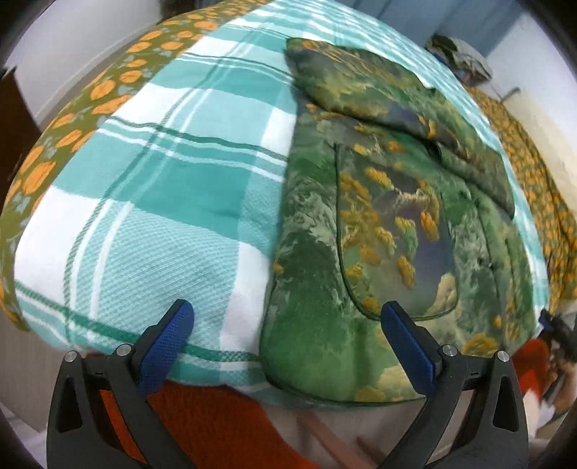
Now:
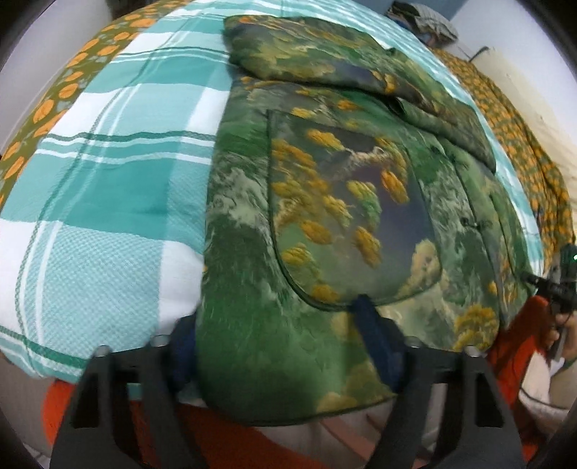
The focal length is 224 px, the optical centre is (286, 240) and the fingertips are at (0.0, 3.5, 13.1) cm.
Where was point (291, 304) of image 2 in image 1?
[348, 309]
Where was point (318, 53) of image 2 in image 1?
[374, 93]
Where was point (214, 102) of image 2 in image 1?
[283, 124]
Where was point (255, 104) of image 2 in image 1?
[324, 135]
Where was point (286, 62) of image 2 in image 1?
[348, 98]
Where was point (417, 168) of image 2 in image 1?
[447, 210]
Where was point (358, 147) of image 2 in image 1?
[404, 187]
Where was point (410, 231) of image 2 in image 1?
[438, 264]
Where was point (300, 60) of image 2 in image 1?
[359, 97]
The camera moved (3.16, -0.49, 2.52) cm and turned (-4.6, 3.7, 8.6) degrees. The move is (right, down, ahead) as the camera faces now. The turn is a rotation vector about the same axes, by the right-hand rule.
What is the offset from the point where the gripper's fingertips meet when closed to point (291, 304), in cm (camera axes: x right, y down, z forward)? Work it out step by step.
Same point in image 1: (348, 309)
Lens distortion: too large to triangulate
Depth by eye ≈ 10.5 cm
Right of the camera = (x - centre x) · depth / focal length = (291 - 286) · 10.5 / 224 = 0.2 cm
Down from the camera = (y - centre y) · depth / focal length = (304 - 240) · 10.5 / 224 = 3.0 cm
Offset = (right, down, depth) - fingertips = (0.2, 3.0, 10.5) - (0.0, 3.5, 13.1) = (0.2, -0.5, -2.6) cm
Between the fingers? maybe
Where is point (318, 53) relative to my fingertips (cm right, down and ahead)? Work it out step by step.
Same point in image 1: (374, 93)
Lens distortion: too large to triangulate
Depth by eye ≈ 18.7 cm
Right of the camera ≈ 3.6 cm
Down from the camera ≈ -21.3 cm
Offset = (right, down, depth) - fingertips = (3.6, -21.3, 18.7) - (0.0, 3.5, 13.1) = (3.6, -24.8, 5.6) cm
Between the fingers? no
